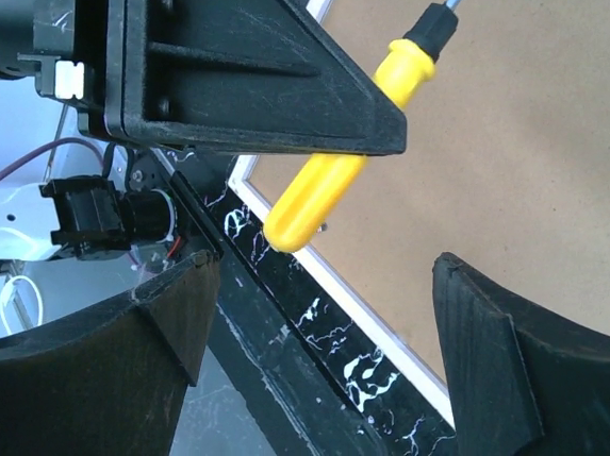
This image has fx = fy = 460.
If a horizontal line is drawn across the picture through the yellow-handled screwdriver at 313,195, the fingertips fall below it.
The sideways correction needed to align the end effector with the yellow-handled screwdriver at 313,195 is 0.003 m to the left.
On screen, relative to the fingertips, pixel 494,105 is higher.
